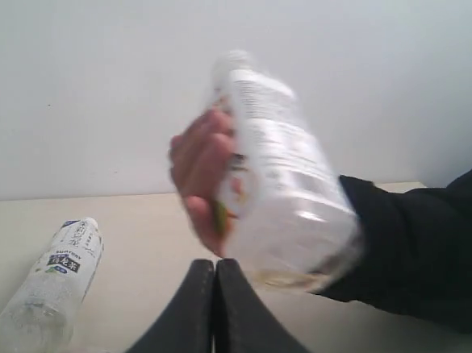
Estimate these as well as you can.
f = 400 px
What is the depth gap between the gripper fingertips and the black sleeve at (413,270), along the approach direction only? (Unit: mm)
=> The black sleeve at (413,270): 159 mm.
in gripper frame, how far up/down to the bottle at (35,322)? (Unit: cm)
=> You'd move 18.0 cm down.
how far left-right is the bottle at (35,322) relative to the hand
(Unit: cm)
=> 16.2 cm to the left, roughly.
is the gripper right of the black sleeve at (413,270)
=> nope
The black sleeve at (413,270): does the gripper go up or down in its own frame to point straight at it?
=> Shift down.
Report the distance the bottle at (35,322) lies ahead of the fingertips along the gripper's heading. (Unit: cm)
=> Something like 19.9 cm.
